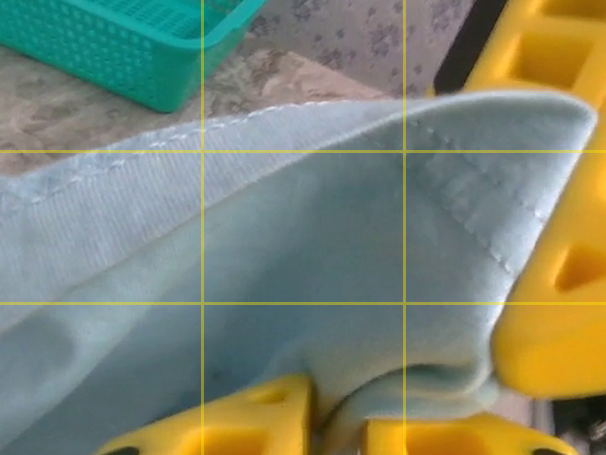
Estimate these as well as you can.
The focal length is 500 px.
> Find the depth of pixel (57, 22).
around 424mm
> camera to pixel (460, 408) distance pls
around 67mm
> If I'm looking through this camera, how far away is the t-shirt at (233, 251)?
around 78mm
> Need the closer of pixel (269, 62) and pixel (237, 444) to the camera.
pixel (237, 444)
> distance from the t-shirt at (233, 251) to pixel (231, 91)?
around 492mm
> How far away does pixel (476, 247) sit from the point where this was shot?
around 61mm
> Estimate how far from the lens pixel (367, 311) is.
around 73mm
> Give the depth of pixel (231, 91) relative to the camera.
around 541mm
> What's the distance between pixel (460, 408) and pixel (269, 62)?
around 578mm
